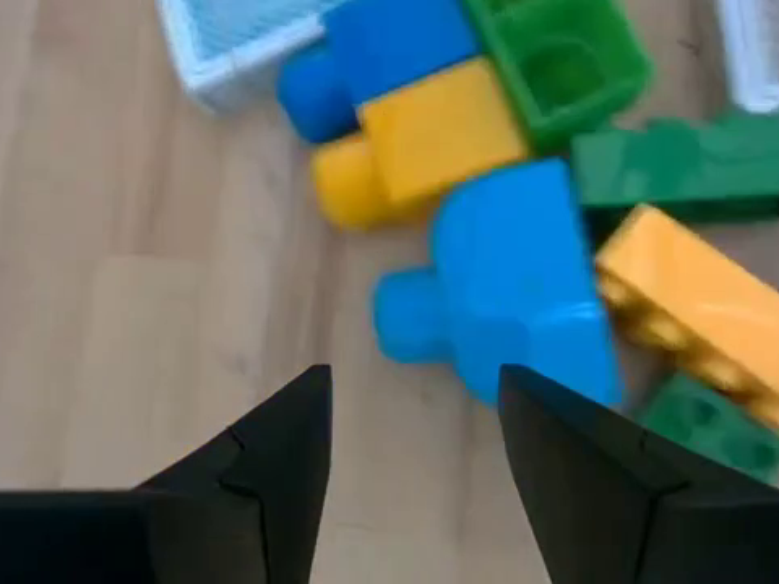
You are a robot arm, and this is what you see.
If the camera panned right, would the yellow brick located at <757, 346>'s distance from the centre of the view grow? no
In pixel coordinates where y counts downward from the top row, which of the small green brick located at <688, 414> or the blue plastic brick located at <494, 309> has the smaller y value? the blue plastic brick
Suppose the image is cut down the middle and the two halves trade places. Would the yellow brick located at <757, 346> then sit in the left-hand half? yes
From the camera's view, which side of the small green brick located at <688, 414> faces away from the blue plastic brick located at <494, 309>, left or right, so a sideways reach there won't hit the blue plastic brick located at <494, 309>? right
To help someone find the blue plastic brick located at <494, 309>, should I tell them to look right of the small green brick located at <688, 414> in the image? no
